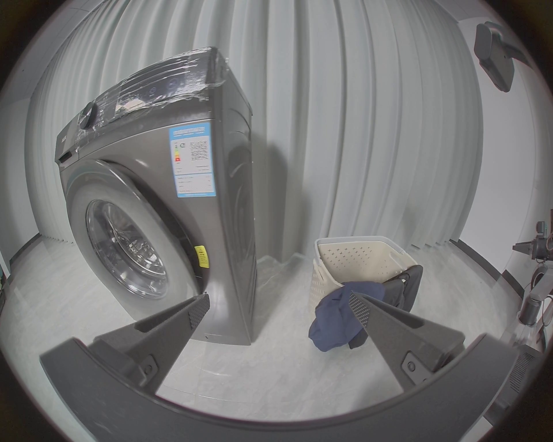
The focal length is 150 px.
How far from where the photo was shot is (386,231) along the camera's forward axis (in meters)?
0.944

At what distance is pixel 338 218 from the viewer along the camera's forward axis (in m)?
0.891

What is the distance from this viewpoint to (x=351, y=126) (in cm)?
66.1

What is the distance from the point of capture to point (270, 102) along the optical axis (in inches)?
24.28

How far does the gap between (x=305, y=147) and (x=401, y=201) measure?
73.5 centimetres

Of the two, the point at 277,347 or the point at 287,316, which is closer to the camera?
the point at 277,347

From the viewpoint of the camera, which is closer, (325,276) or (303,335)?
(325,276)

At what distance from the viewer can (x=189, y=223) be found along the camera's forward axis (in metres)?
0.241

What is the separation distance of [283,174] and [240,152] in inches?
15.07

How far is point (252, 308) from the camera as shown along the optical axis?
22.29 inches

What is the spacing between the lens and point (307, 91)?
23.62 inches

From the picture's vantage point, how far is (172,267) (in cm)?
23.8

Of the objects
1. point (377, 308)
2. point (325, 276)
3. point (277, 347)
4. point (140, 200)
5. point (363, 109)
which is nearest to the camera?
point (377, 308)

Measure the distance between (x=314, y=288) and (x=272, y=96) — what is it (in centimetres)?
90.4

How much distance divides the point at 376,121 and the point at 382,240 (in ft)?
2.199

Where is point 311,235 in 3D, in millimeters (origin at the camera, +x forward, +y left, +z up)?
(921, -221, -89)

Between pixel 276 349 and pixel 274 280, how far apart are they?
38.4cm

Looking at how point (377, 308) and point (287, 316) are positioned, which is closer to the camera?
point (377, 308)

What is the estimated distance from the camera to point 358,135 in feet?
2.164

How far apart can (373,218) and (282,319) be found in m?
0.800

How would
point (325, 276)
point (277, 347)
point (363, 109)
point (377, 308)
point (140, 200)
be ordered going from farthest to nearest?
point (363, 109)
point (277, 347)
point (325, 276)
point (140, 200)
point (377, 308)

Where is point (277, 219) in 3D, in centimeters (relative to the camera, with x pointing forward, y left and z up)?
(84.0, -0.8, 1.0)

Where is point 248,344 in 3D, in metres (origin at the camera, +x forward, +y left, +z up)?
(0.475, 0.105, -0.477)
